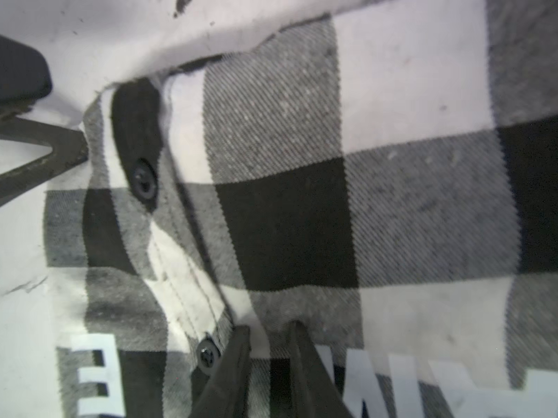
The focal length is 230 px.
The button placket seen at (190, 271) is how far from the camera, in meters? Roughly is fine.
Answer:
Estimated at 0.10 meters.
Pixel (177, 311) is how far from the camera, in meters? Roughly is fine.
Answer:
Estimated at 0.11 meters.
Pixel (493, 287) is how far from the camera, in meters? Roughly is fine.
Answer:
Estimated at 0.08 meters.
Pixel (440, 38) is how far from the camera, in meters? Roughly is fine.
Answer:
Estimated at 0.07 meters.
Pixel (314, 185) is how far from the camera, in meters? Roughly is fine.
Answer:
Estimated at 0.09 meters.
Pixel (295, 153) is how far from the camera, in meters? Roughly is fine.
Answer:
Estimated at 0.08 meters.
